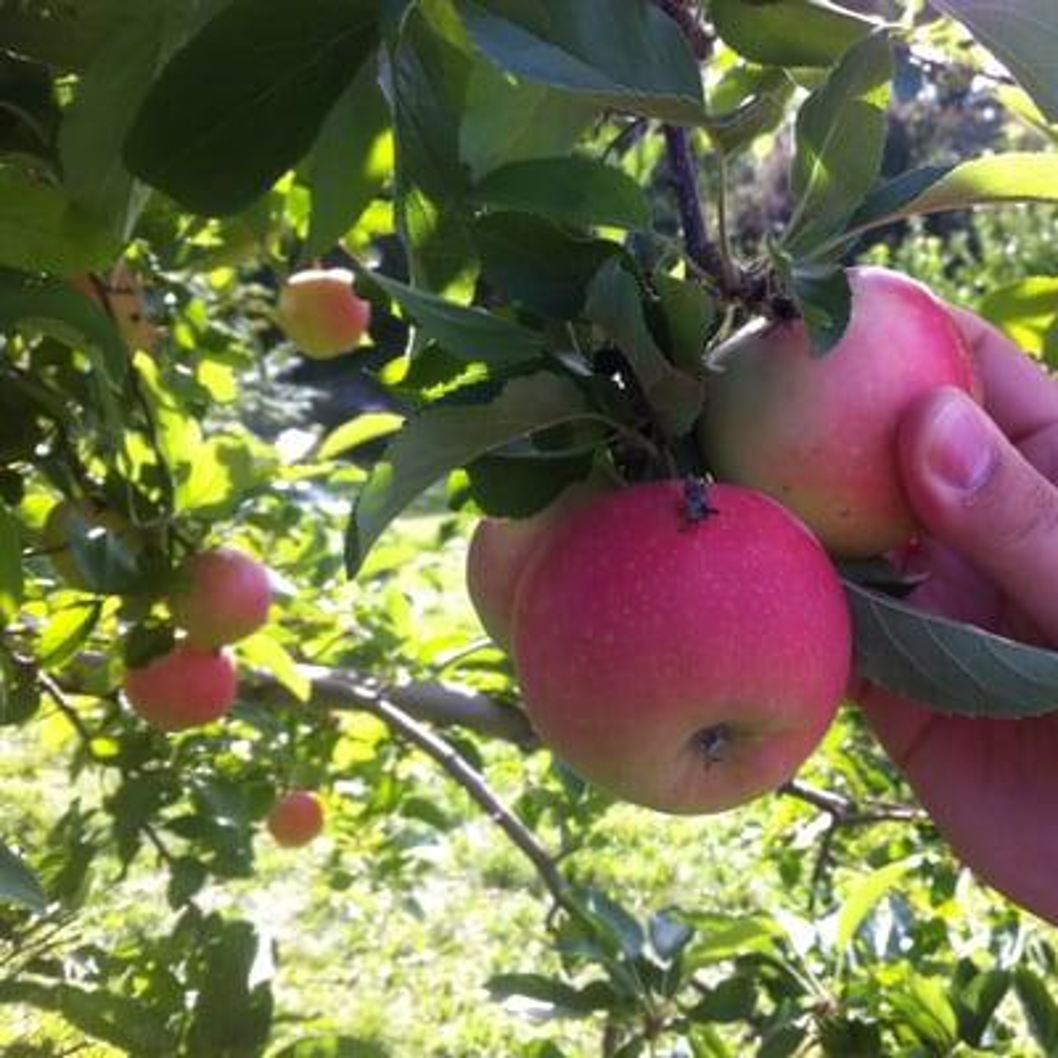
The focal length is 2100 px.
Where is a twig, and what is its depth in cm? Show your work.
Location: (480, 797)
Opposite edges: (387, 702), (575, 908)
Apparent span = √((575 − 387)² + (908 − 702)²) = 279 px
True span ≈ 11.1 cm
Distance from the camera = focal length × true span / apparent span = 2100 × 11.1 / 279 = 83.5 cm
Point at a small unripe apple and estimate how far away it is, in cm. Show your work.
Location: (683, 644)
Opposite edges: (525, 583), (837, 704)
Apparent span = √((837 − 525)² + (704 − 583)²) = 335 px
True span ≈ 7.1 cm
Distance from the camera = focal length × true span / apparent span = 2100 × 7.1 / 335 = 44.5 cm
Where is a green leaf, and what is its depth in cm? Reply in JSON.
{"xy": [1003, 189], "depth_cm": 48.1}
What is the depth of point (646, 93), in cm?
42.5
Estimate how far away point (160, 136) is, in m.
0.453
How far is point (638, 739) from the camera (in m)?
0.449
